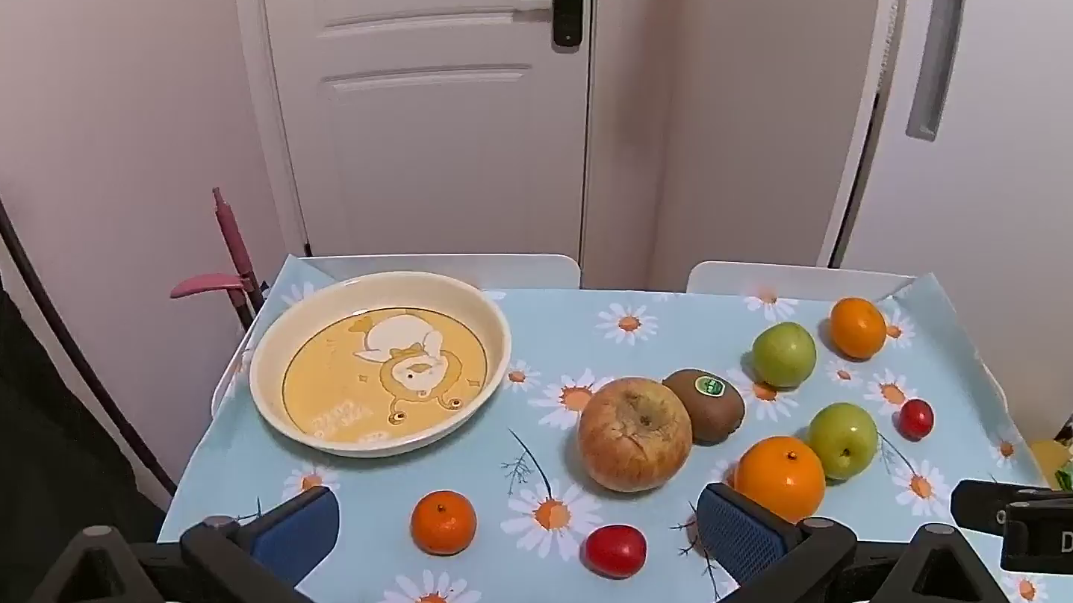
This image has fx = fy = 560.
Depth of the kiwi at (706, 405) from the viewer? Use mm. Roughly 365 millimetres from the viewpoint.
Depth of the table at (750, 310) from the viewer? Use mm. Roughly 495 millimetres from the viewpoint.
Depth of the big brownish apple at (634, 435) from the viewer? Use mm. Roughly 317 millimetres from the viewpoint.
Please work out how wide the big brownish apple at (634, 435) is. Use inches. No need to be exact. 3 inches
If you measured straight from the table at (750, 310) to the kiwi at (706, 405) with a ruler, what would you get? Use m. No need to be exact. About 0.18 metres, straight-line.
